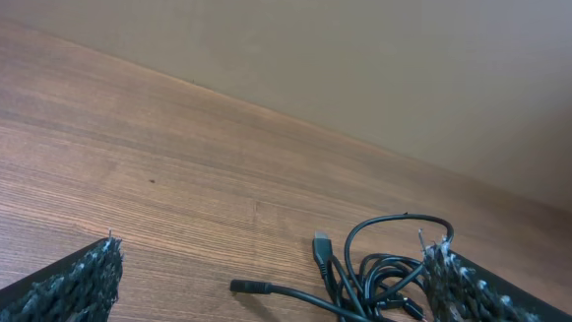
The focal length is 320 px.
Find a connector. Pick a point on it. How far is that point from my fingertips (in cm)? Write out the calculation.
Where the fingertips would meet: at (274, 258), depth ~ 9.5 cm
Connector: at (321, 243), depth ~ 34.8 cm
Forward = object depth - fingertip depth = 34.8 - 9.5 = 25.3 cm
Right of the fingertips ~ 4.9 cm
Down from the fingertips ~ 7.3 cm
Distance = sqrt(forward**2 + right**2 + down**2) = sqrt(25.3**2 + 4.9**2 + 7.3**2) = 26.8 cm
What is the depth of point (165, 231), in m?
0.298
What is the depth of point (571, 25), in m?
0.580
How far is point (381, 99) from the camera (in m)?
0.638
